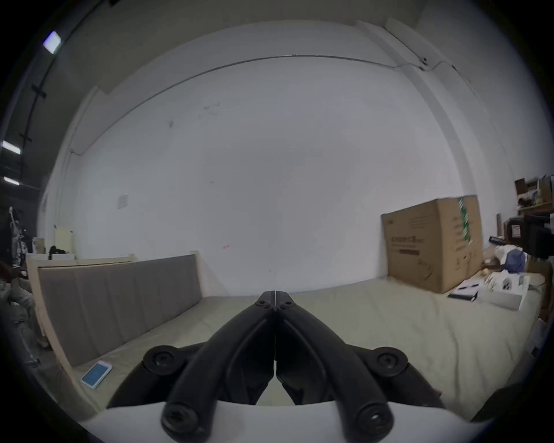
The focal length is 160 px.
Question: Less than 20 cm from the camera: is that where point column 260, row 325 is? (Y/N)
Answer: Y

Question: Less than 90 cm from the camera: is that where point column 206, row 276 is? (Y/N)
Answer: N

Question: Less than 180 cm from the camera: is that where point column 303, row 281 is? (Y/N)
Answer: Y

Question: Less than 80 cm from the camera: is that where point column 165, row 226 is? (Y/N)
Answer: N

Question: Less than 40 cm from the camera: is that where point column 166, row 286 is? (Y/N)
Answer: N

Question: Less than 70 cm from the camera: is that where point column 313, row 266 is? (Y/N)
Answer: N

